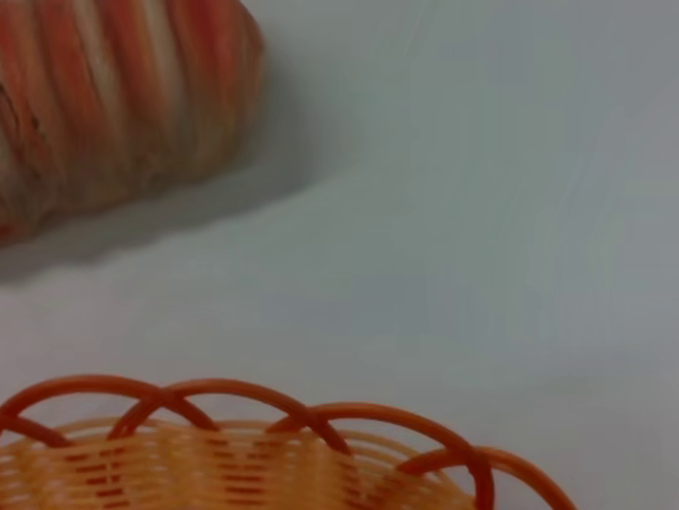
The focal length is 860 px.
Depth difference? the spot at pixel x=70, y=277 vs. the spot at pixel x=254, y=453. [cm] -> 4.5
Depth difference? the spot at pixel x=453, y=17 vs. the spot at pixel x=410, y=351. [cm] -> 4.0
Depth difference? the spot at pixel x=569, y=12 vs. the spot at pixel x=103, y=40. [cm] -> 5.5
